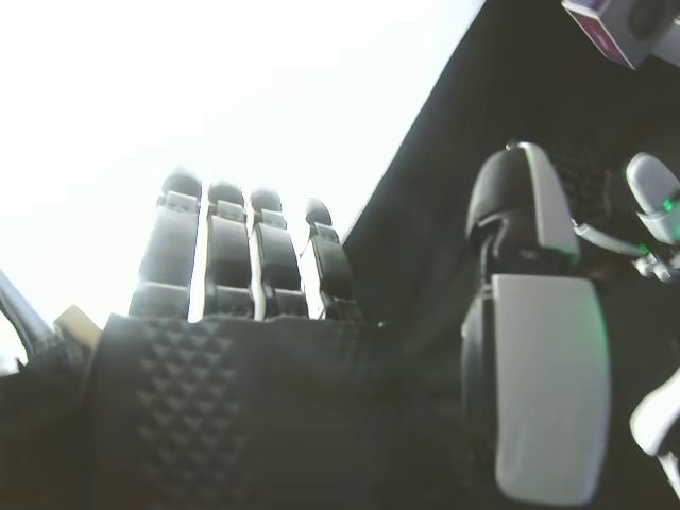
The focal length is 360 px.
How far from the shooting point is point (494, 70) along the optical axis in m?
0.75
